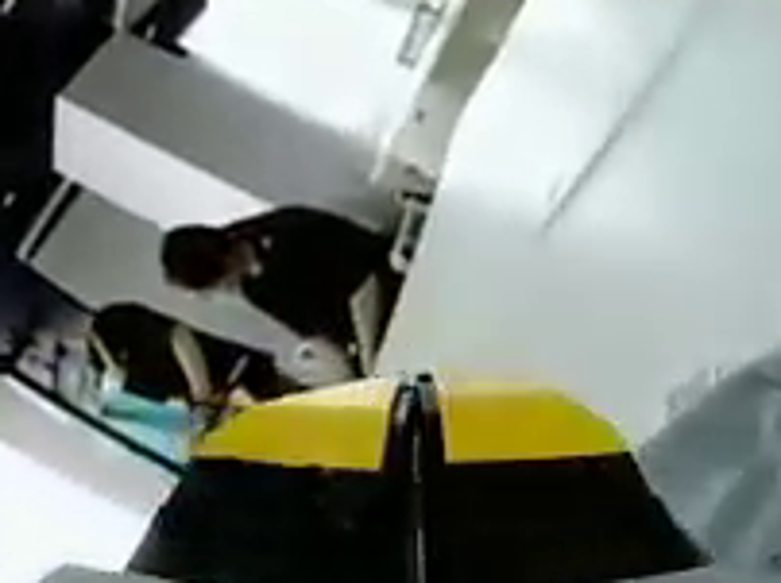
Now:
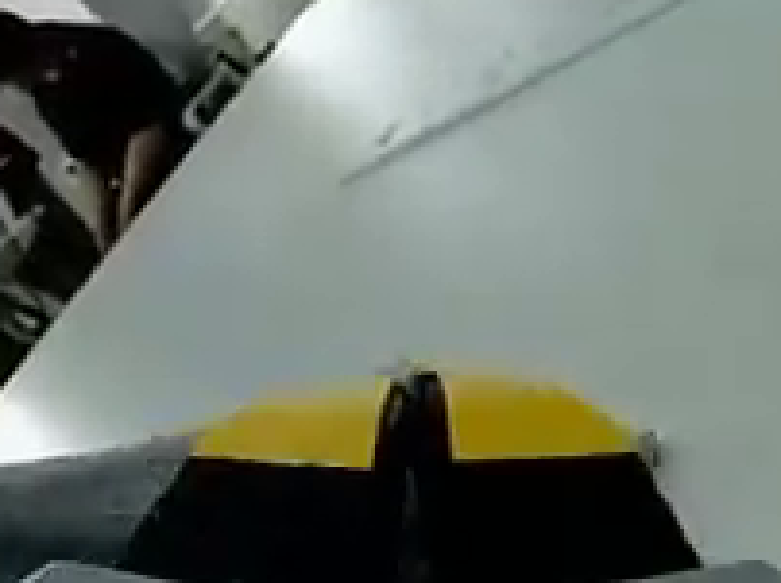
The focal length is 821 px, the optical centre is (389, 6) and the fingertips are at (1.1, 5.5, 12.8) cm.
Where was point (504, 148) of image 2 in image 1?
[647, 169]
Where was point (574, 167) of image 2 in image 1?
[707, 166]
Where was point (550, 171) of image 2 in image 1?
[690, 177]
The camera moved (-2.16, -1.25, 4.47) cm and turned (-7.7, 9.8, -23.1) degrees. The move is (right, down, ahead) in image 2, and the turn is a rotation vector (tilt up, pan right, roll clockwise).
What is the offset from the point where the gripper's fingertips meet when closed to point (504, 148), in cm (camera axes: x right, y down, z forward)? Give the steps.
In image 1: (647, 169)
Lens distortion: too large to triangulate
Estimated depth ≈ 35.9 cm
Right of the camera = (x - centre x) × depth / focal length = (504 - 389) × 35.9 / 821 = 5.0 cm
Down from the camera = (y - centre y) × depth / focal length = (148 - 6) × 35.9 / 821 = 6.2 cm
Offset = (right, down, depth) - fingertips = (5.0, 6.2, 35.9) - (1.1, 5.5, 12.8) = (3.9, 0.7, 23.1) cm
Would the fingertips close on that exact spot? no
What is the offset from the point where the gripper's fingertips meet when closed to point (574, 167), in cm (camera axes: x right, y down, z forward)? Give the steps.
In image 1: (707, 166)
Lens distortion: too large to triangulate
Estimated depth ≈ 30.1 cm
Right of the camera ≈ 7.0 cm
Down from the camera ≈ 6.1 cm
Offset = (right, down, depth) - fingertips = (7.0, 6.1, 30.1) - (1.1, 5.5, 12.8) = (5.9, 0.6, 17.3) cm
Would the fingertips close on that exact spot? no
